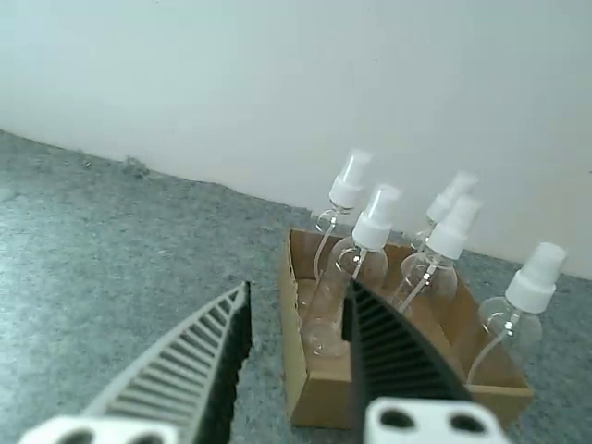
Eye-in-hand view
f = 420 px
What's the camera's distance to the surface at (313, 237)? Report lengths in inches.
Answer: Roughly 14.5 inches.
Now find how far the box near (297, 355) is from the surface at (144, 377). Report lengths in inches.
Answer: Roughly 7.6 inches.
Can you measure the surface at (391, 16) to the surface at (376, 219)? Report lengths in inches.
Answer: Roughly 9.8 inches.
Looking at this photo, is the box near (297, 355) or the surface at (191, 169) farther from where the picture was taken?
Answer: The surface at (191, 169).
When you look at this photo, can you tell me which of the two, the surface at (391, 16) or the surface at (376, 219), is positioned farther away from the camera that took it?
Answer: The surface at (391, 16).
